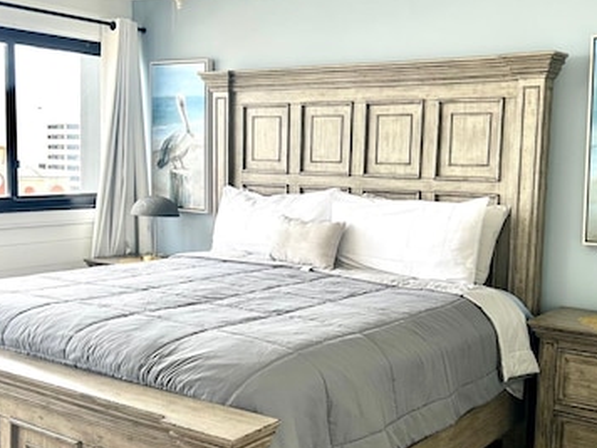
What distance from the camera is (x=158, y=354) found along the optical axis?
2.45m

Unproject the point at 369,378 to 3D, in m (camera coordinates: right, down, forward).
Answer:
(0.23, 0.50, 2.58)

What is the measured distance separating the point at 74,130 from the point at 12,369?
3.19 m

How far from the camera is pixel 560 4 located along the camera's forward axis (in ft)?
12.8

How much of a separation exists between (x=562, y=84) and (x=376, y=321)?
5.69 feet

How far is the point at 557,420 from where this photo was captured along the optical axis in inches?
137

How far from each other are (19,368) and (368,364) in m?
1.13

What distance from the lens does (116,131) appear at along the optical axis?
17.4ft

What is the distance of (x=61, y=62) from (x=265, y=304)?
296cm

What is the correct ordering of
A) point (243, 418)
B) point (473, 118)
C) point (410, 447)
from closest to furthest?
point (243, 418) → point (410, 447) → point (473, 118)

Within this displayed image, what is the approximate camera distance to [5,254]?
4.88 meters

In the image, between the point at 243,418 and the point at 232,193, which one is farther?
the point at 232,193

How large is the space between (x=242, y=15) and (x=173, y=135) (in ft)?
3.02

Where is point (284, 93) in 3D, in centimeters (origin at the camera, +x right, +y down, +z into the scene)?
(-8, -77, 476)

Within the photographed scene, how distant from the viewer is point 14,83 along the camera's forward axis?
4958mm

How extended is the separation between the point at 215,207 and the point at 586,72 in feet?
7.81

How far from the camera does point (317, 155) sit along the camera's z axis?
4.63 metres

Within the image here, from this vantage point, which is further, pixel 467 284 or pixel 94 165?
pixel 94 165

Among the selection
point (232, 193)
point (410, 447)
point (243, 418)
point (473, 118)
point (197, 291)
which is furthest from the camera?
point (232, 193)

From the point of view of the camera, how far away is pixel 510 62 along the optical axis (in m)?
3.90

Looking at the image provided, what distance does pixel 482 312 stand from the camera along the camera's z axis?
3.44m

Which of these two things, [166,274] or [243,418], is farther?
[166,274]

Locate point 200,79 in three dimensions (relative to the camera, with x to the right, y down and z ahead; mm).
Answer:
(-632, -926, 5207)
